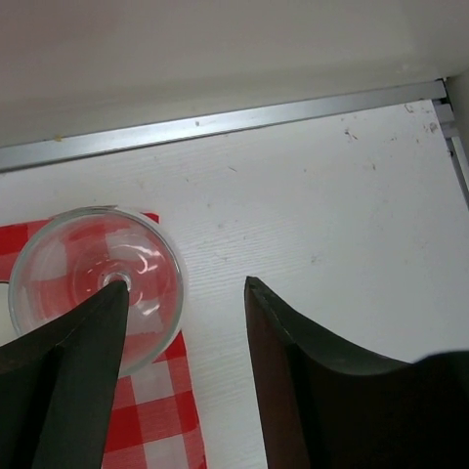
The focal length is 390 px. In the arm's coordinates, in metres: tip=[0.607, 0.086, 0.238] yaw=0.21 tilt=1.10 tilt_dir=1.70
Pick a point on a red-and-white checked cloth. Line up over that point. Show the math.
Red-and-white checked cloth: at (154, 432)
Where the gripper would land: (162, 309)
Error right in the picture ≈ -0.007 m
Error up in the picture ≈ -0.098 m
Picture right, in the arm's axes = (cos(yaw), sin(yaw)) = (cos(0.21), sin(0.21)) = (0.978, 0.208)
Picture up, in the arm's axes = (-sin(yaw), cos(yaw)) = (-0.208, 0.978)
Move = error right · picture right + error up · picture up = -0.007 · (0.978, 0.208) + (-0.098) · (-0.208, 0.978) = (0.014, -0.097) m
New position = tip + move = (0.607, 0.086) + (0.014, -0.097) = (0.621, -0.011) m
Length of the move = √(0.014² + (-0.097)²) = 0.098 m
Lined up before the move (within 0.02 m)? 0.098 ≥ 0.02, so no
